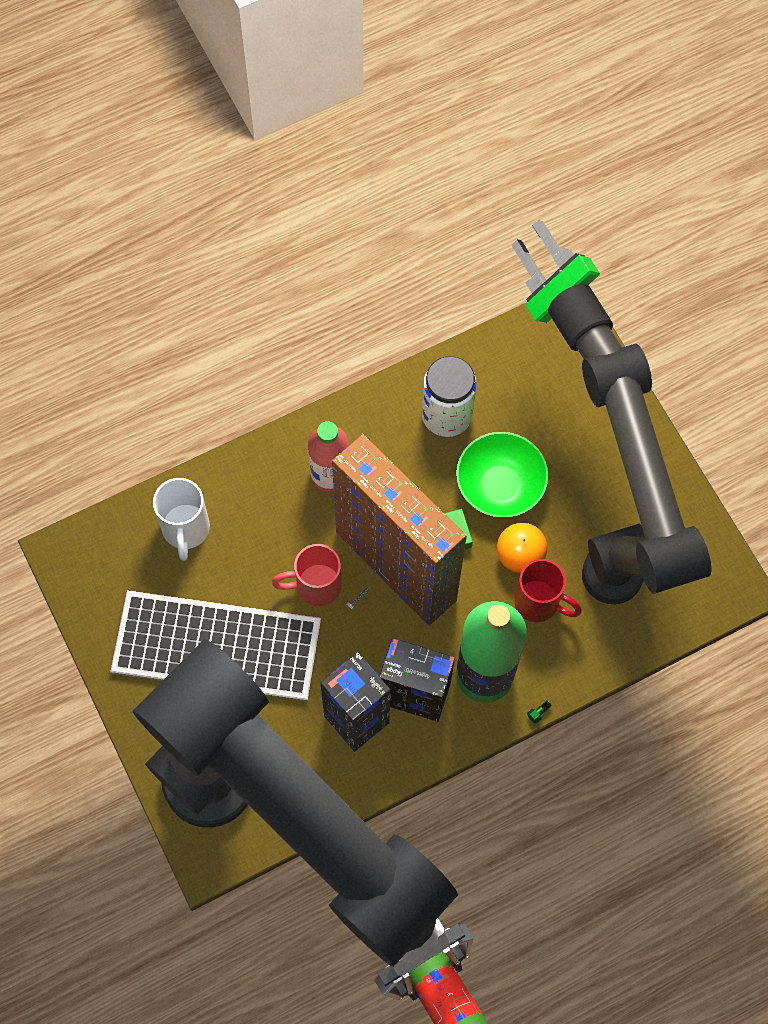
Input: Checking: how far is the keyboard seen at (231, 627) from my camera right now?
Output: 2.64 m
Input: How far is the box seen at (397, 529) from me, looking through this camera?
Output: 2.40 m
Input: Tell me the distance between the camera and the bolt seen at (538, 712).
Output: 2.60 m
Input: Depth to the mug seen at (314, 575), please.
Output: 2.68 m
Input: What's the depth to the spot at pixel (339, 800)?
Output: 1.98 m
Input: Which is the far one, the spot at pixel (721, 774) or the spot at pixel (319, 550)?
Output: The spot at pixel (721, 774)
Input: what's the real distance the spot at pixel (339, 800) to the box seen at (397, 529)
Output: 0.52 m
